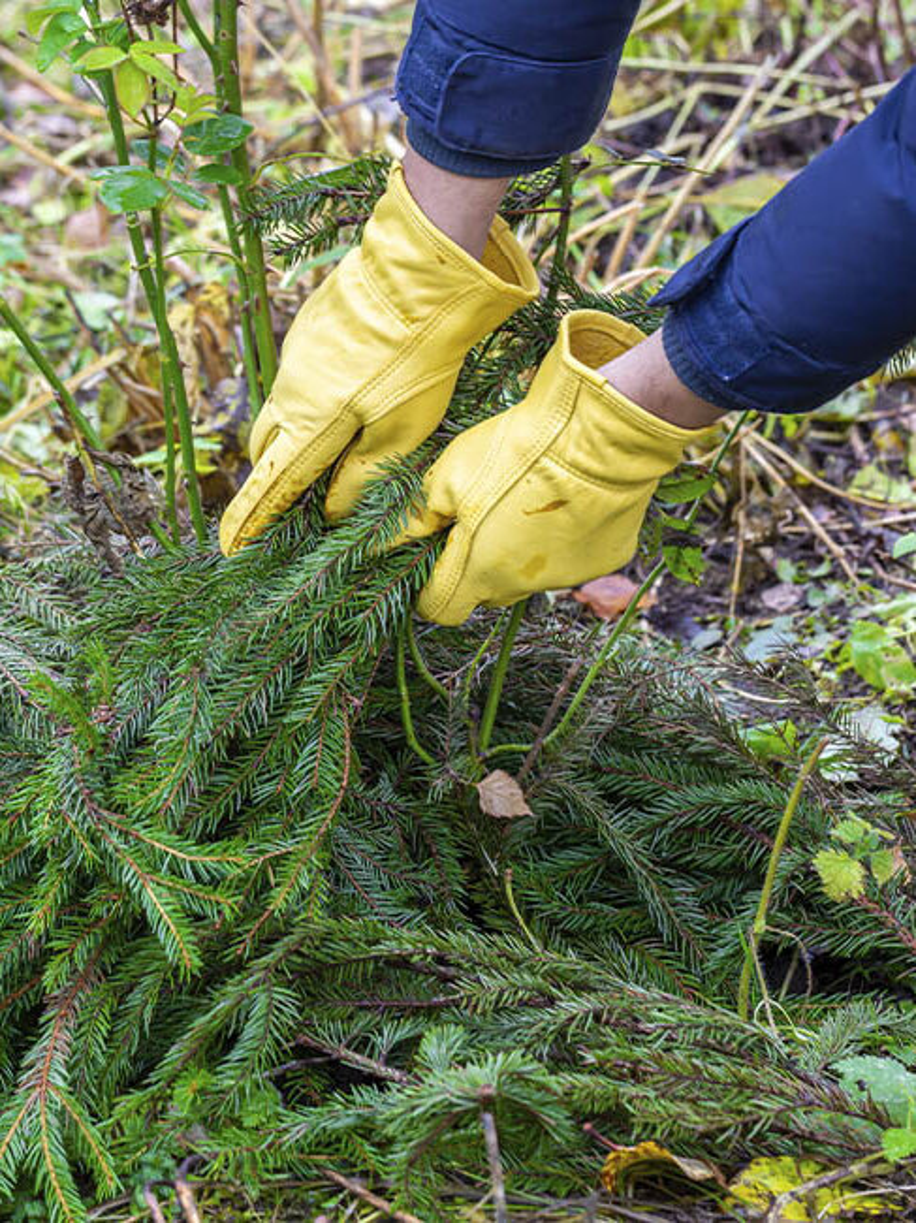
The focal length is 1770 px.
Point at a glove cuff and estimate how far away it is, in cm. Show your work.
Position in the image: (606, 409)
Endpoints: (567, 315), (642, 482)
Size in pixels = sqrt((642 - 567)^2 + (482 - 315)^2) = 183 px
Real size ≈ 9.4 cm
Depth = focal length * real size / size in pixels = 1770 * 9.4 / 183 = 90.9 cm
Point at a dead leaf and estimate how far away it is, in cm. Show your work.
Position in the image: (649, 1161)
Endpoints: (604, 1163), (721, 1173)
Size in pixels = sqrt((721 - 604)^2 + (1173 - 1163)^2) = 117 px
Real size ≈ 5.4 cm
Depth = focal length * real size / size in pixels = 1770 * 5.4 / 117 = 81.7 cm
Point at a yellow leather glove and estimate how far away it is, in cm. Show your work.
Position in the image: (375, 360)
Endpoints: (224, 552), (495, 221)
Size in pixels = sqrt((495 - 224)^2 + (552 - 221)^2) = 428 px
Real size ≈ 22.9 cm
Depth = focal length * real size / size in pixels = 1770 * 22.9 / 428 = 94.7 cm
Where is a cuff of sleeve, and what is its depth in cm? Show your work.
Position in the image: (467, 158)
Endpoints: (407, 138), (552, 164)
Size in pixels = sqrt((552 - 407)^2 + (164 - 138)^2) = 147 px
Real size ≈ 7.5 cm
Depth = focal length * real size / size in pixels = 1770 * 7.5 / 147 = 90.3 cm
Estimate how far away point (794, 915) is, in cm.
99.4
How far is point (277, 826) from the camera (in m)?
0.935
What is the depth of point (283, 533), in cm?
99.2
